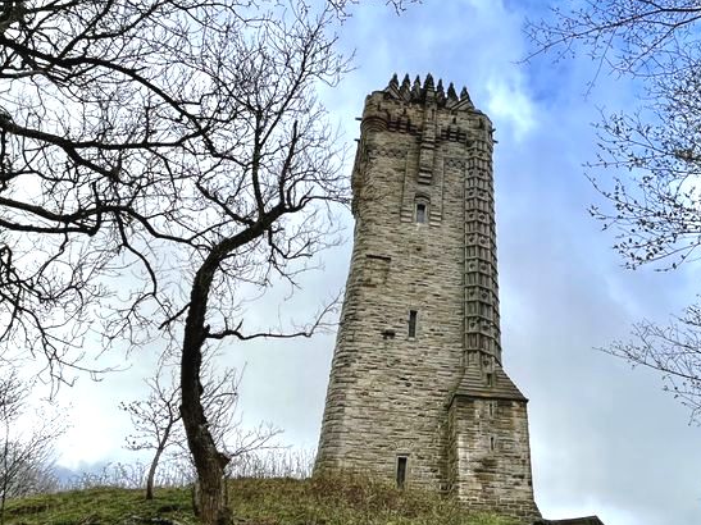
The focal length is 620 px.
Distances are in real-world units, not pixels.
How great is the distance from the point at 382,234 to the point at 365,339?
3536 millimetres

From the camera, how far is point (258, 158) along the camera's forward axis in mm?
8745

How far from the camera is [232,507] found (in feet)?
33.6

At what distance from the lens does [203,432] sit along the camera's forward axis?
8162 millimetres

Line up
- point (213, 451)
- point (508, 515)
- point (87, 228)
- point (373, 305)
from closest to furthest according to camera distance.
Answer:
point (87, 228)
point (213, 451)
point (508, 515)
point (373, 305)

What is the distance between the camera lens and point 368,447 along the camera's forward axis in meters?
15.2

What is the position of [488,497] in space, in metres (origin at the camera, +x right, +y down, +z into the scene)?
(3.14, 5.26, 13.32)

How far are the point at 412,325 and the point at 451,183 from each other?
5478 mm

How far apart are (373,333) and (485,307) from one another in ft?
10.4

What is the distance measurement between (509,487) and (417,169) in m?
10.7

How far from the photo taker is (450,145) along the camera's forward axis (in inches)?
823

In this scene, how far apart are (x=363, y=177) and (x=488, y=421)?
9.32 meters

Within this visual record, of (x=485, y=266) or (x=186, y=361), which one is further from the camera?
(x=485, y=266)

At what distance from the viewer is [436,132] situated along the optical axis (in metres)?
21.1

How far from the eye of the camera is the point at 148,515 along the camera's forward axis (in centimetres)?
925

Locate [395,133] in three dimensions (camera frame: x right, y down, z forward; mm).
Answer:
(1676, -4310, 21028)

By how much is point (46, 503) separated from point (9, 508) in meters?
0.47

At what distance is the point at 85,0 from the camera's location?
460 centimetres

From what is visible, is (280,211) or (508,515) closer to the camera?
(280,211)

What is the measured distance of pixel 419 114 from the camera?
21.3m

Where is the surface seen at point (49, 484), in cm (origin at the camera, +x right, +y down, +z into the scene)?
(-1128, 869, 2646)

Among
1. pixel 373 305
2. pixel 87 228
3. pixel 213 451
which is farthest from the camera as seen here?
pixel 373 305

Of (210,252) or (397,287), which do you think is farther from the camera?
(397,287)
